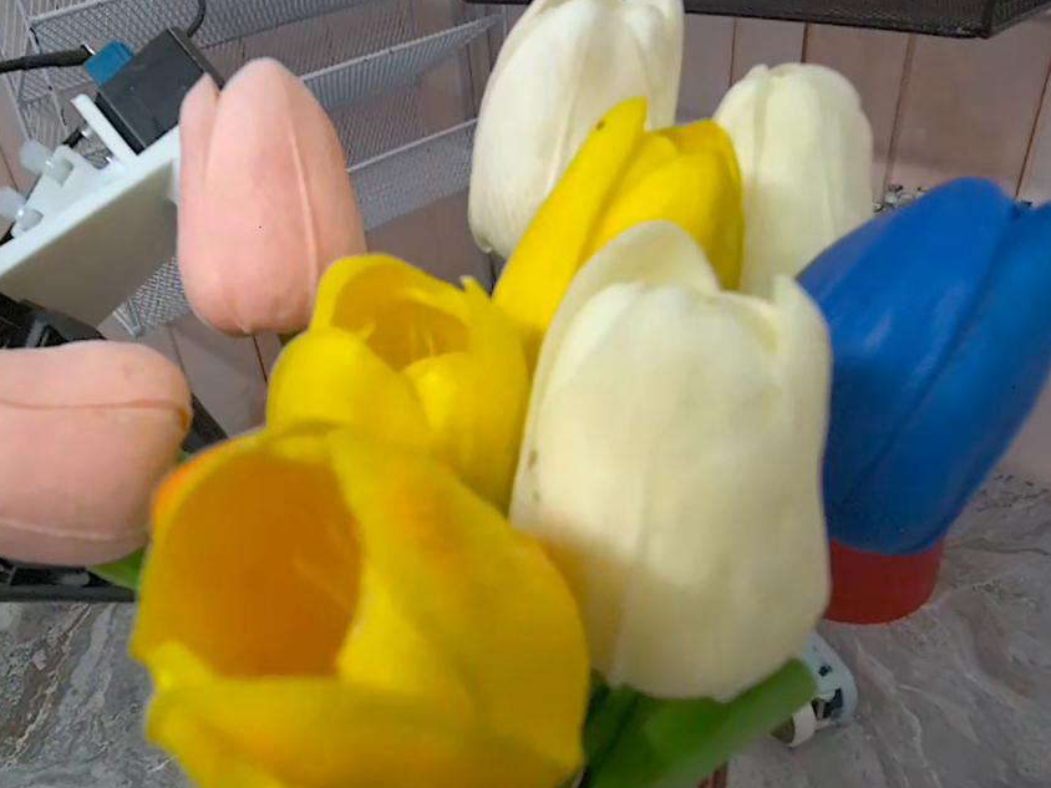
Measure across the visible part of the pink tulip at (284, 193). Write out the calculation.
Physical size ≈ 3.2 cm
Edge pixels: (178, 222), (348, 176)
Size in the image = √((348 - 178)² + (222 - 176)²) = 176 px
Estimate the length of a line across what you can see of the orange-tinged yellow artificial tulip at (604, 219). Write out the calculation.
Physical size ≈ 3.0 cm
Edge pixels: (516, 248), (740, 175)
Size in the image = √((740 - 516)² + (248 - 175)²) = 236 px
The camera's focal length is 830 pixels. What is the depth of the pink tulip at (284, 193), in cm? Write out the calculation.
Distance from the camera = focal length × physical size / size in the image = 830 × 3.2 / 176 = 15.1 cm
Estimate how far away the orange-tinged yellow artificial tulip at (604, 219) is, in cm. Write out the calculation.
Distance from the camera = focal length × physical size / size in the image = 830 × 3.0 / 236 = 10.6 cm
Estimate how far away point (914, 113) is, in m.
0.50
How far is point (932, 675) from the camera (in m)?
0.40
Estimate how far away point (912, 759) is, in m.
0.37
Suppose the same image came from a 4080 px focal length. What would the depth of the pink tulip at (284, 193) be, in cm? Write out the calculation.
Distance from the camera = focal length × physical size / size in the image = 4080 × 3.2 / 176 = 74.2 cm
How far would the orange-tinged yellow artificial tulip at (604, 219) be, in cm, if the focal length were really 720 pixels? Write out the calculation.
Distance from the camera = focal length × physical size / size in the image = 720 × 3.0 / 236 = 9.2 cm
